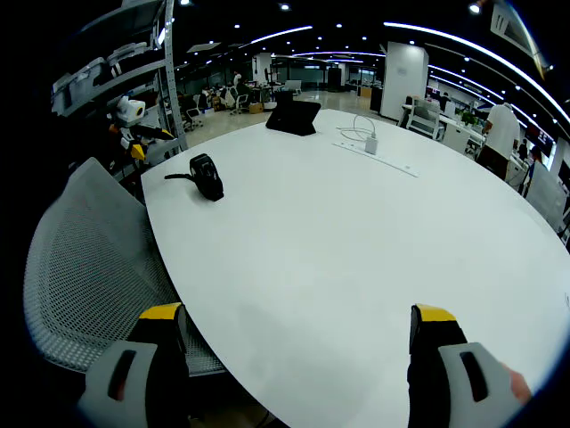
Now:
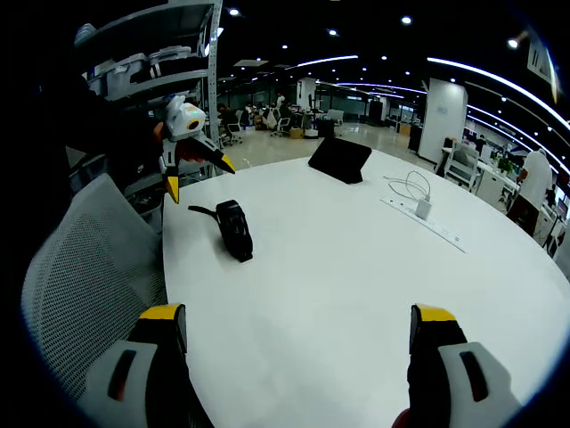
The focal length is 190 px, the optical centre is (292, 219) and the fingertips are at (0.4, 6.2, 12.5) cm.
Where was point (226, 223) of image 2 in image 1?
[199, 170]
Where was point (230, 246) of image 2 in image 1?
[204, 191]
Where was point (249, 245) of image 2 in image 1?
[220, 186]
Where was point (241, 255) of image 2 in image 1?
[215, 195]
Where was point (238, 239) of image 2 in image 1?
[210, 183]
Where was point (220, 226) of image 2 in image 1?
[194, 179]
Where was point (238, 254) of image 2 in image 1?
[212, 195]
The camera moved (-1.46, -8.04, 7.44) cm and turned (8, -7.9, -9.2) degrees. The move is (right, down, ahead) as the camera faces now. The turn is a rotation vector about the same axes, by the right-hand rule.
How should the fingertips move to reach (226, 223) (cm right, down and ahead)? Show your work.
In image 1: (199, 170)
Lens distortion: too large to triangulate
Depth: about 30.2 cm
Right of the camera: about -11.0 cm
Down from the camera: about 0.7 cm
From the fingertips = (right, down, depth) - fingertips = (-11.0, 0.7, 30.2) - (0.4, 6.2, 12.5) = (-11.4, -5.5, 17.7) cm
Between the fingers? no
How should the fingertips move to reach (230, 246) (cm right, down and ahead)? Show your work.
In image 1: (204, 191)
Lens distortion: too large to triangulate
Depth: about 31.8 cm
Right of the camera: about -11.0 cm
Down from the camera: about 4.8 cm
From the fingertips = (right, down, depth) - fingertips = (-11.0, 4.8, 31.8) - (0.4, 6.2, 12.5) = (-11.4, -1.4, 19.3) cm
Between the fingers? no
